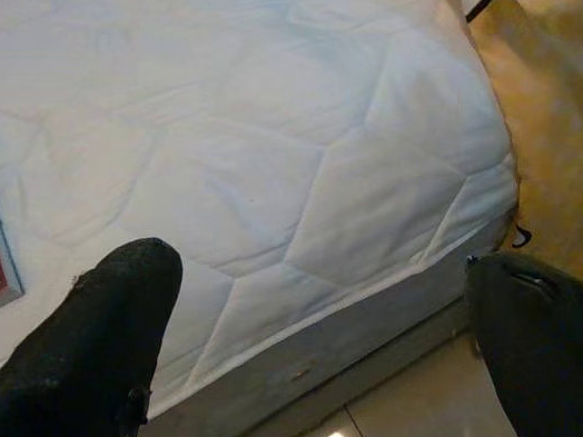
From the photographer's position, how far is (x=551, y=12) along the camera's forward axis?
13.10 inches

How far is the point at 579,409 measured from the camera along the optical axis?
6.5cm

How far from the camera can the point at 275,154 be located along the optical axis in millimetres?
336

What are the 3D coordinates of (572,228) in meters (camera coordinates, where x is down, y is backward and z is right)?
(0.010, -0.430, 0.263)

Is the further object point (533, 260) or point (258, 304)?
point (258, 304)

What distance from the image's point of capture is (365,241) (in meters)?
0.341

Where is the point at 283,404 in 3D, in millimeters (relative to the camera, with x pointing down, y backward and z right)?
(219, -529, -10)

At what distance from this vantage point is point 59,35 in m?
0.431

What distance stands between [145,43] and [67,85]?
7.7 cm

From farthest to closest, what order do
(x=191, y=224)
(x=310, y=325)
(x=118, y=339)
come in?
(x=310, y=325), (x=191, y=224), (x=118, y=339)

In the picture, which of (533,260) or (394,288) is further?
(394,288)

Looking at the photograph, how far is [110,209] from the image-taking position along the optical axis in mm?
327

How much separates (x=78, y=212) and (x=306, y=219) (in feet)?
0.544

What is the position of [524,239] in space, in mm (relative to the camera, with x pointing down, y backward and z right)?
(20, -426, 217)

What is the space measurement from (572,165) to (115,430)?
40.5cm

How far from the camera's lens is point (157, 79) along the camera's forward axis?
38.1cm

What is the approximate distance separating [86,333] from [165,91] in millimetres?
339

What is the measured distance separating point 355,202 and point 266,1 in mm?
207

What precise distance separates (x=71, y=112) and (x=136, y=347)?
35.7cm

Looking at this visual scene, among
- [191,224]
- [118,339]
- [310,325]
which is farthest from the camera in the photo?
[310,325]

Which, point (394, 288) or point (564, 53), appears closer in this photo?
point (564, 53)

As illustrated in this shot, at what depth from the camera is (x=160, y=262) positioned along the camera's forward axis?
0.090m

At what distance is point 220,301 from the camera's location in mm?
318
